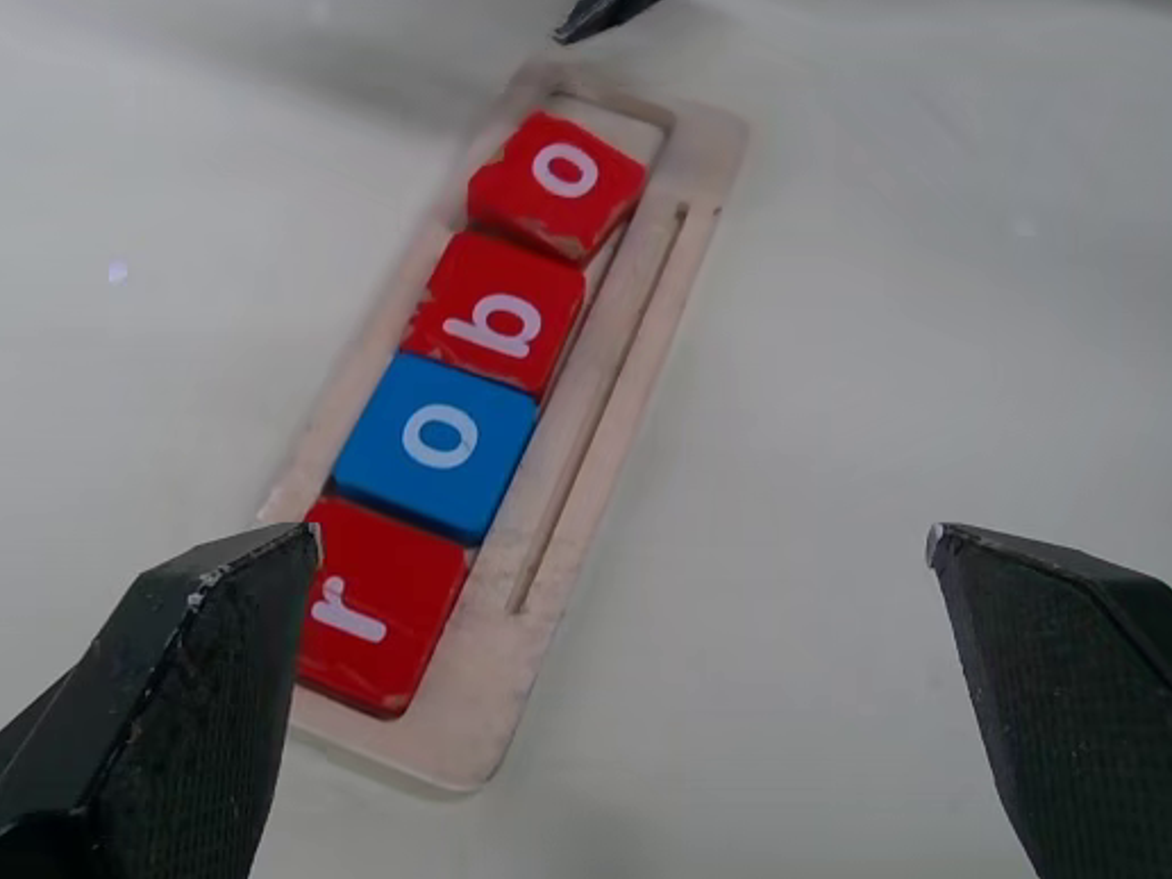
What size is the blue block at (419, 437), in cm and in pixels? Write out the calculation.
Actual span ≈ 3.1 cm
Edges: (361, 414), (512, 475)
Span in the image = sqrt((512 - 361)^2 + (475 - 414)^2) = 163 px
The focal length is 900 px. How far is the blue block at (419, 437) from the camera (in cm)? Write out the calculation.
Distance from the camera = focal length * actual span / span in the image = 900 * 3.1 / 163 = 17.1 cm
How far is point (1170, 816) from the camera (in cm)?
6.3
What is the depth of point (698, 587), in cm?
15.8
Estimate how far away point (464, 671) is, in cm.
15.2
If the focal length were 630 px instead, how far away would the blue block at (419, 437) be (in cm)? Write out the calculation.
Distance from the camera = focal length * actual span / span in the image = 630 * 3.1 / 163 = 12.0 cm
